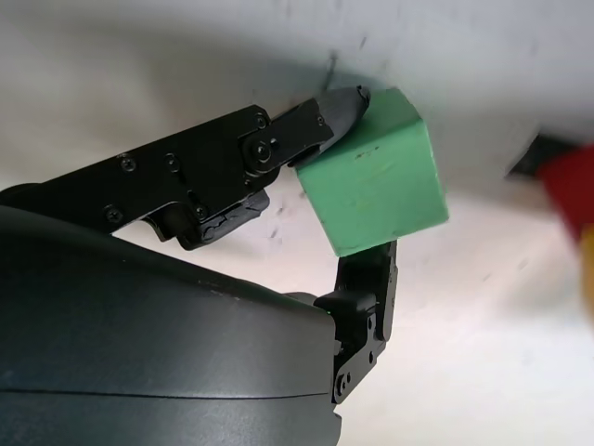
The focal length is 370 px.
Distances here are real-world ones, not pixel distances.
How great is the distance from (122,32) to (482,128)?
0.568ft

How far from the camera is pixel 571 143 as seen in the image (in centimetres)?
17.5

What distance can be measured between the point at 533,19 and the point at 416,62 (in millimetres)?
45

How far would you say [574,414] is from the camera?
1.269 ft

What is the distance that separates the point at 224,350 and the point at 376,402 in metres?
0.411

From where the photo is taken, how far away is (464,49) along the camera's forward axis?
15.2 cm

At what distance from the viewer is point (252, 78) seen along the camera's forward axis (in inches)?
6.74

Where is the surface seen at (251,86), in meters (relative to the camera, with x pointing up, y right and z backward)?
(0.066, -0.025, -0.174)

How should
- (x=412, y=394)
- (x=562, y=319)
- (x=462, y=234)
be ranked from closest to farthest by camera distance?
(x=462, y=234), (x=562, y=319), (x=412, y=394)

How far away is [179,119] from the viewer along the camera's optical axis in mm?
191

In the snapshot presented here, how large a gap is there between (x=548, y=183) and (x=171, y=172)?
177 mm

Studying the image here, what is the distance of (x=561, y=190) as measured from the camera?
0.170 meters

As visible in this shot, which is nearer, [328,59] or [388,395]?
[328,59]

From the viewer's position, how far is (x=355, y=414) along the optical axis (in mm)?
449

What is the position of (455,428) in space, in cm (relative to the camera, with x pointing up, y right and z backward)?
(-25.8, 18.9, -45.5)

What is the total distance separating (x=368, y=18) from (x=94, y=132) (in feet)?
0.518

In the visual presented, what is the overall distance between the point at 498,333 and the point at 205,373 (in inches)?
11.81

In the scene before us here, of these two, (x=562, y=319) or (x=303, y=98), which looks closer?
(x=303, y=98)

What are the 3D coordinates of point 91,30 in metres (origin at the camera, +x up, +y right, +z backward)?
(0.088, -0.097, -0.164)

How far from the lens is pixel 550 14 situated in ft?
0.458

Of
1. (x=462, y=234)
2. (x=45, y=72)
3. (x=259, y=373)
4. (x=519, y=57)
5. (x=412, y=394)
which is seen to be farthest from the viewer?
(x=412, y=394)

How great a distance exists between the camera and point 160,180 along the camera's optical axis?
3.18 inches

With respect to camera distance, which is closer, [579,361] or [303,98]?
[303,98]
